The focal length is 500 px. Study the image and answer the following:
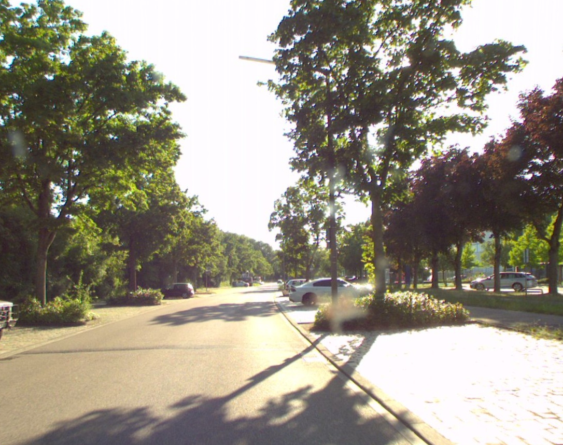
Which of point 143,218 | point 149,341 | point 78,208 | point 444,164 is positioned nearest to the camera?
point 149,341

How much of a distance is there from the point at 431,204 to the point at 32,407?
36383 millimetres

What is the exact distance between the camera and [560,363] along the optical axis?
8.51 m

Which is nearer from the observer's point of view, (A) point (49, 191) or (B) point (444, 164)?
(A) point (49, 191)

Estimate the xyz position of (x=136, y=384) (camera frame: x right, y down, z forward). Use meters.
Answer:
(-2.25, 2.45, 7.27)

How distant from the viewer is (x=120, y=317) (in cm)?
2323

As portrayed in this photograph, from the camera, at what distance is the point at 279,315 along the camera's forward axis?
2257 cm

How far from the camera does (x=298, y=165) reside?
639 inches

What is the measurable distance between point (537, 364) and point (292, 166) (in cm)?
942

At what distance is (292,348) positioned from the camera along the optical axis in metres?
11.7

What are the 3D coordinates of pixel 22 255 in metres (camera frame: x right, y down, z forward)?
(-14.79, 1.78, 26.76)

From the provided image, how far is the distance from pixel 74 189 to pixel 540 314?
57.0 feet

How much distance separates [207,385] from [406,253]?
49.2 metres

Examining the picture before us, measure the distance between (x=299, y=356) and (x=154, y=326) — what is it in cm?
869

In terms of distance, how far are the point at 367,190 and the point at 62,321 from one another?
40.9ft

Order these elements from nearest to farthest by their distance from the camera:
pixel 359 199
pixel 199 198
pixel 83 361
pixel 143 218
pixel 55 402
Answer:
pixel 55 402, pixel 83 361, pixel 359 199, pixel 143 218, pixel 199 198

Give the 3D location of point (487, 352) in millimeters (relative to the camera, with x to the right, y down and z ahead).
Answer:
(3770, 2443, 9820)

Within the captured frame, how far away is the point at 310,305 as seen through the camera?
27.6 metres

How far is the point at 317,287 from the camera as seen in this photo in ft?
91.4

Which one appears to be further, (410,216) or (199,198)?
(199,198)

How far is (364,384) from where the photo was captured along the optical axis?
7.35 meters

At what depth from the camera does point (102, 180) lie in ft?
84.7

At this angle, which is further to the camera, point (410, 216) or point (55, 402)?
point (410, 216)
